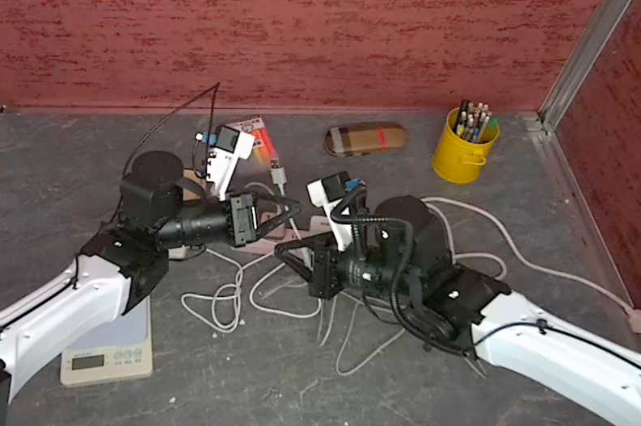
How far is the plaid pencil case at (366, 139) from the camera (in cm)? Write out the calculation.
Edge pixels: (325, 139), (407, 139)
Physical size ≈ 16.7 cm
Apparent size = 407 − 325 = 82 px
Focal length ≈ 590 px
Distance = focal length × physical size ÷ apparent size = 590 × 16.7 ÷ 82 = 120.2 cm
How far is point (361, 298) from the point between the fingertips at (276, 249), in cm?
12.9
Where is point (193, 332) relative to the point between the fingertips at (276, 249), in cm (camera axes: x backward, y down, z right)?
-14.5, 15.1, -12.4
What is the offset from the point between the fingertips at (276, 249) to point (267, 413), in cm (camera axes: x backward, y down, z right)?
-7.1, 25.0, -0.9
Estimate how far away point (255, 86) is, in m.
1.218
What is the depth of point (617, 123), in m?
1.052
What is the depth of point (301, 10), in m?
1.060
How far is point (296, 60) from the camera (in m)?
1.159
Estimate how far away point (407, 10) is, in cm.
106.1
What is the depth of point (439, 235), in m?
0.616
